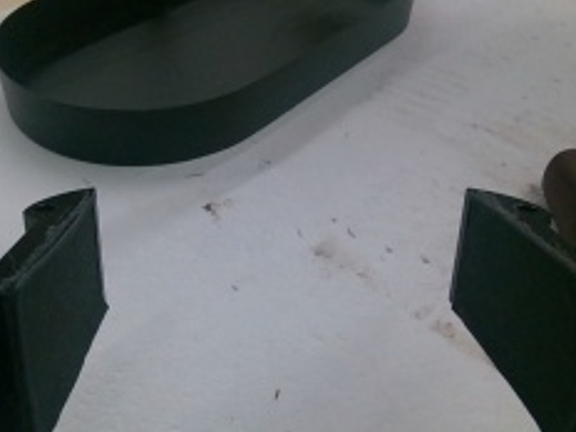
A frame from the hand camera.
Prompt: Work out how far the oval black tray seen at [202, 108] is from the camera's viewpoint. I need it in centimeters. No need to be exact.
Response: 23

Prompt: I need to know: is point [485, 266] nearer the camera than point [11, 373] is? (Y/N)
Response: N

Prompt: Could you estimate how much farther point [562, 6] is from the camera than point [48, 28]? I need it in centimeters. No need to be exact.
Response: 11

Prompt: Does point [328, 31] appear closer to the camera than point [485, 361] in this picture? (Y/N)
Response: N

